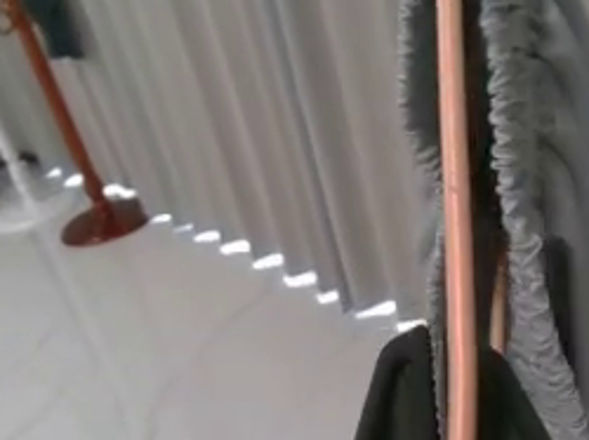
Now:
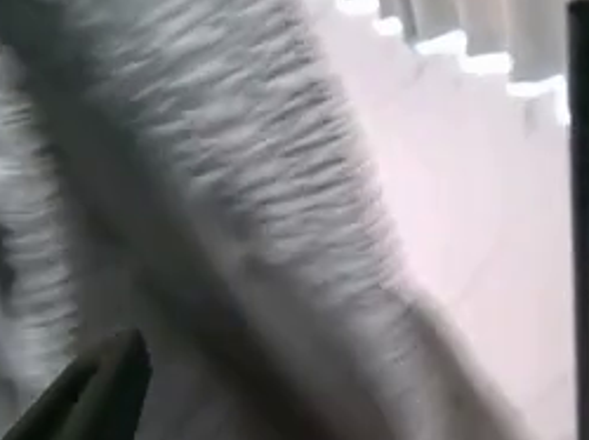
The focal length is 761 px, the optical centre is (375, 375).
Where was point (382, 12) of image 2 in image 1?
[321, 288]
